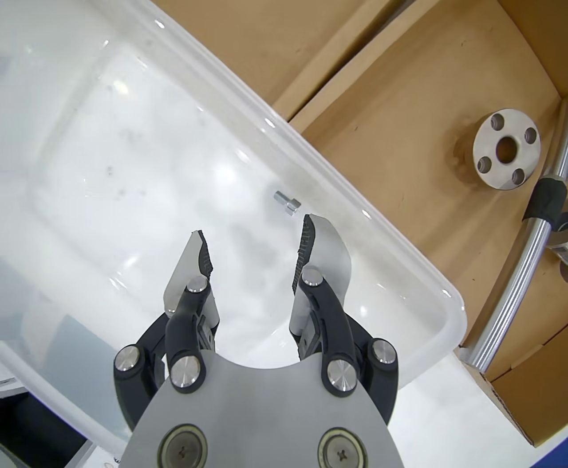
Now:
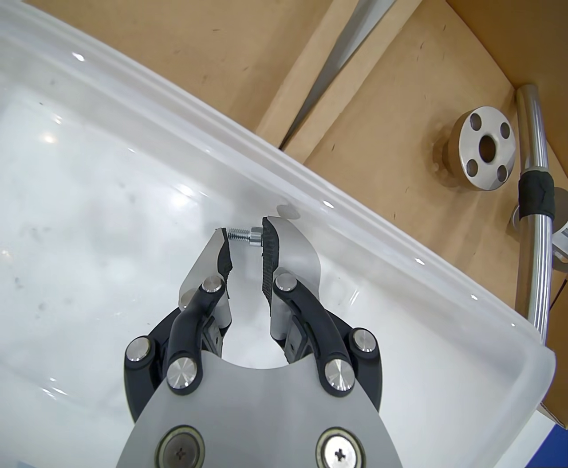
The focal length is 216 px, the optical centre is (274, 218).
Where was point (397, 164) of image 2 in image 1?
[416, 151]
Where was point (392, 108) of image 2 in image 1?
[422, 100]
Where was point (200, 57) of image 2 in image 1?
[262, 38]
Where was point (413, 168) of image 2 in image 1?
[431, 157]
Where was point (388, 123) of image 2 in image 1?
[414, 112]
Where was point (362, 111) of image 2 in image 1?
[391, 98]
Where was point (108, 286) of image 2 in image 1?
[166, 206]
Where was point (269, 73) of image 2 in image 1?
[315, 56]
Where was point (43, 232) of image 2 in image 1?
[128, 157]
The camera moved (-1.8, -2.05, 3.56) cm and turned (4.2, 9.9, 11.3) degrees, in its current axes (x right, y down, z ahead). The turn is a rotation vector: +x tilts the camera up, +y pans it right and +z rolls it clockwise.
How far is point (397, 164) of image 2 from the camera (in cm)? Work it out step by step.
Match in image 1: (416, 151)
Lens distortion: too large to triangulate
Depth ≈ 15.8 cm
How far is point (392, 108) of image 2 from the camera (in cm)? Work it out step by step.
Match in image 1: (422, 100)
Lens distortion: too large to triangulate
Depth ≈ 15.4 cm
